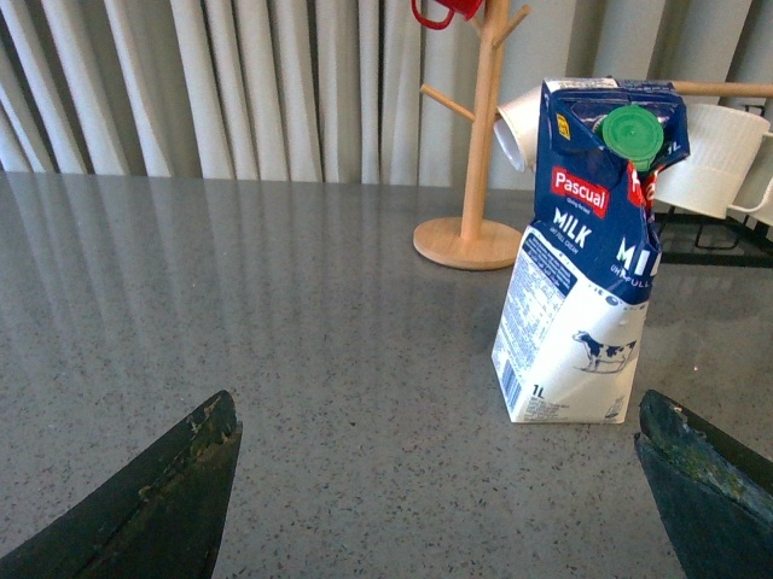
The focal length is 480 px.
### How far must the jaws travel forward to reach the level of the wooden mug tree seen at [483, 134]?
40.0 centimetres

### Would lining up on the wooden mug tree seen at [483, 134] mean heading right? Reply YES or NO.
YES

